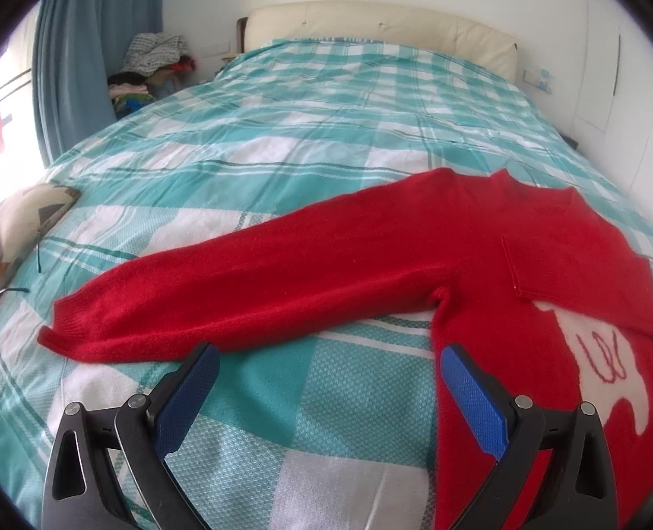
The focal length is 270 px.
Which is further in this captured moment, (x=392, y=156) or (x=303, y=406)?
(x=392, y=156)

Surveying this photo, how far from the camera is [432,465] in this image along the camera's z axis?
10.1 centimetres

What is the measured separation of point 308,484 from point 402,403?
0.066 m

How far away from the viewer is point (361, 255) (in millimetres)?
198

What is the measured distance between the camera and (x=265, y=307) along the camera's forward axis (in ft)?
0.560

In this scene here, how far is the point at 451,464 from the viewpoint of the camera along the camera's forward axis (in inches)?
3.81

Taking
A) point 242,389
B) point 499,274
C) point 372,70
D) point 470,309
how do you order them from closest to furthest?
1. point 242,389
2. point 470,309
3. point 499,274
4. point 372,70

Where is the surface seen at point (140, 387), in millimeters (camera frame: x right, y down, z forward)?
(-115, 75, 122)

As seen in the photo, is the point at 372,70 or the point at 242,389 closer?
the point at 242,389

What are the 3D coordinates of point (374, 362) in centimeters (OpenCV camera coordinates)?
(2.8, 5.6, 14.5)

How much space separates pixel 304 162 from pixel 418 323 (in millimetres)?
219

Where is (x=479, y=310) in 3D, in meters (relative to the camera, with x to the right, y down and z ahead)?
(0.107, 0.032, 0.164)

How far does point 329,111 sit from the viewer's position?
0.509 m

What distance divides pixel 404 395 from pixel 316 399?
0.159 feet

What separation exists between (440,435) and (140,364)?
0.601 ft

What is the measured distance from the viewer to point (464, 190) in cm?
25.2

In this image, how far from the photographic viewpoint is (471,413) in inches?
2.91

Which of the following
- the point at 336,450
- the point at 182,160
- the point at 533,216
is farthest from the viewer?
the point at 182,160

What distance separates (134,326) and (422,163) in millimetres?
339

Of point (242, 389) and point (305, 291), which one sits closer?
point (242, 389)

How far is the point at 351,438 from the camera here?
11.3cm

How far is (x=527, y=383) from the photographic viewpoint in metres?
0.120

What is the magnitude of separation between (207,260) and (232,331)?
6.9 centimetres
